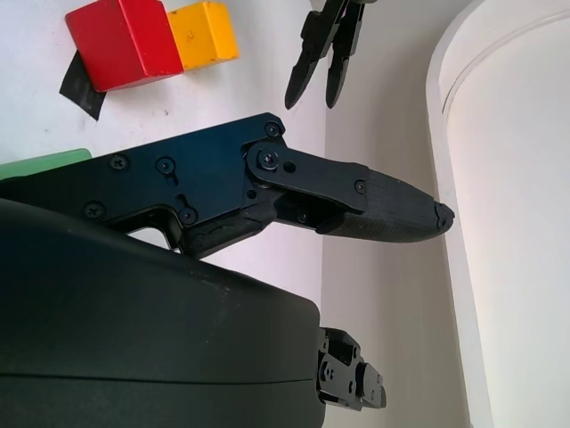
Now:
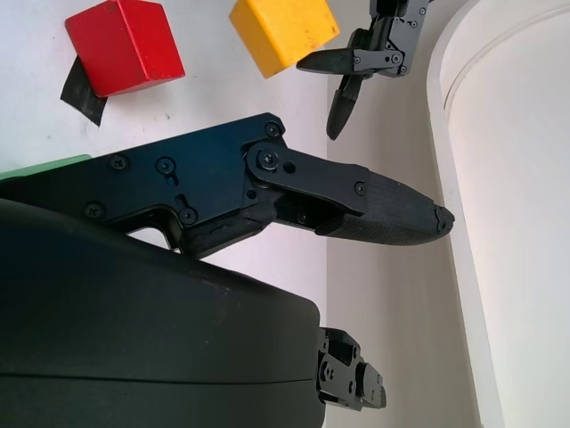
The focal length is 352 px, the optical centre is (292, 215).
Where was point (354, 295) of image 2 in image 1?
[349, 294]
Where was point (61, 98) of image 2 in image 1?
[60, 92]
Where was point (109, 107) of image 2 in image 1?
[108, 102]
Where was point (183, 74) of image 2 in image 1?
[181, 71]
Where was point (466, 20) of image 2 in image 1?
[466, 22]
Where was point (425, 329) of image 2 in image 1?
[418, 329]
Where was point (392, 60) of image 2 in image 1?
moved
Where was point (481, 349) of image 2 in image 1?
[473, 350]
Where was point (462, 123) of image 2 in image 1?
[461, 125]
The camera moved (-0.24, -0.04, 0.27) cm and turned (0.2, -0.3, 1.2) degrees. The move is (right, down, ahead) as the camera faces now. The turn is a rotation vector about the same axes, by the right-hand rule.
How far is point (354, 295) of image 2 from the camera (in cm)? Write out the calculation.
Match in image 1: (349, 294)
Lens distortion: small
Corrected for the turn = (349, 294) rotated by (-0.2, 0.3, -1.2) degrees = (353, 294)
Parallax in x = 353 − 354 = -1 px, too small to triangulate
Estimated depth ≈ 68.7 cm
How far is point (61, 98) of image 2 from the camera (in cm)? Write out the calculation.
Match in image 1: (60, 92)
Lens distortion: small
Corrected for the turn = (60, 92) rotated by (-0.2, 0.3, -1.2) degrees = (60, 99)
Parallax in x = 60 − 61 = -1 px, too small to triangulate
Estimated depth ≈ 21.7 cm
